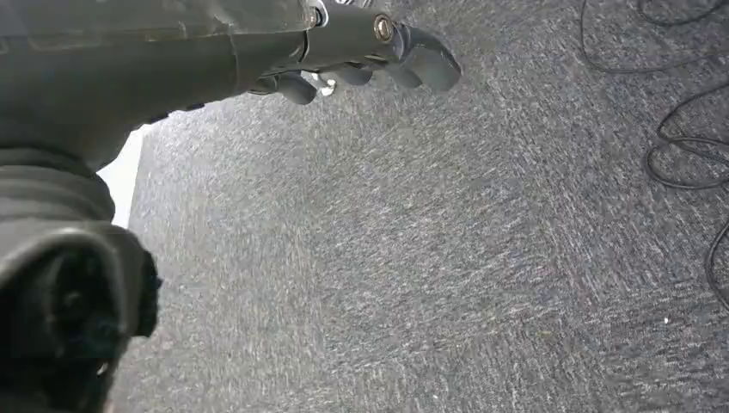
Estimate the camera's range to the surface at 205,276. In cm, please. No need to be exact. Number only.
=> 121
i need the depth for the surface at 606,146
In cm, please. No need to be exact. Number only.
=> 56
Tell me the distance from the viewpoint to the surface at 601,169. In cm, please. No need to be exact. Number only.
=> 55
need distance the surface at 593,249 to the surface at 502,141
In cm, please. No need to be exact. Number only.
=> 24
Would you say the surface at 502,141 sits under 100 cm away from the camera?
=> Yep.
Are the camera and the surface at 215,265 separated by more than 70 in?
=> Nope.
